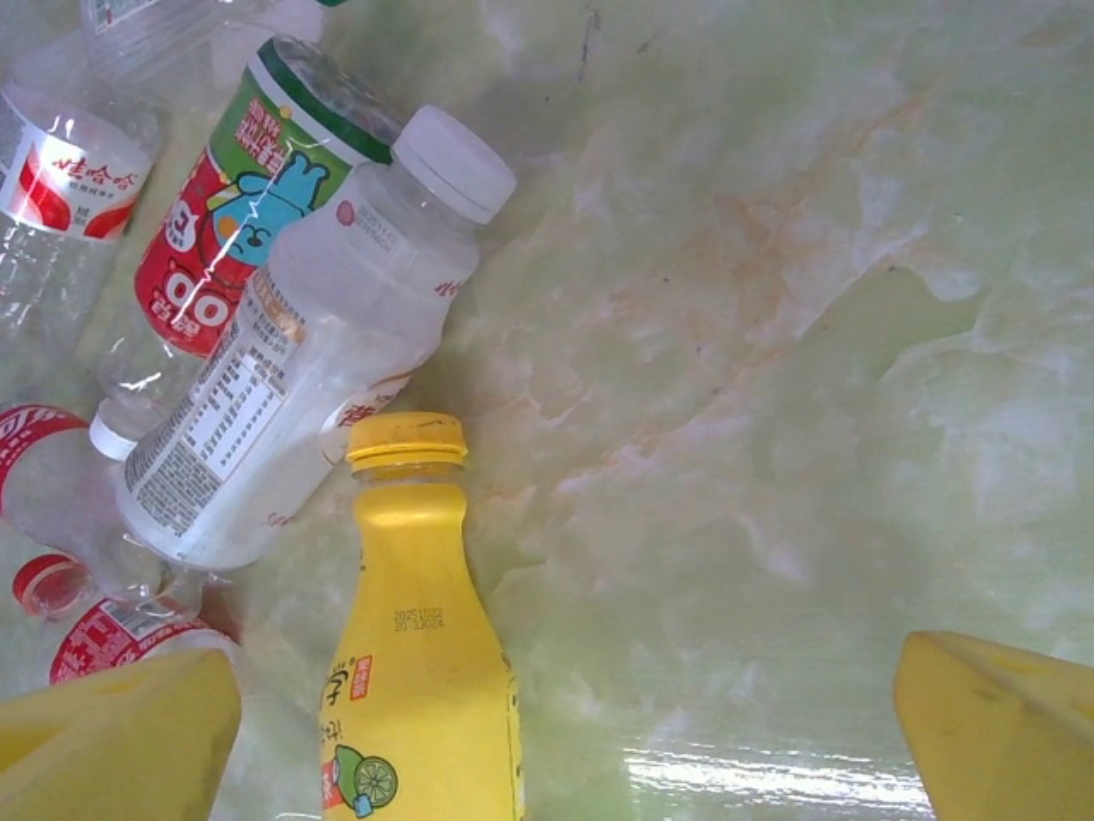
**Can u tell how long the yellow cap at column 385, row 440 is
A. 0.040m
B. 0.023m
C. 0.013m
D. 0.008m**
A.

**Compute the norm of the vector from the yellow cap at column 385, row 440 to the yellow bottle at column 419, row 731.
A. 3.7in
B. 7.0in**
A.

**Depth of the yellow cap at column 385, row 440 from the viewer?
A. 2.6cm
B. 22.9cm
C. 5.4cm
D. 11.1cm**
B.

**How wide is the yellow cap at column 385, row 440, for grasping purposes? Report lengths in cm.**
1.7cm.

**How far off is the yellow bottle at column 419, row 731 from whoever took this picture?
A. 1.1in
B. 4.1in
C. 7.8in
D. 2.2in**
C.

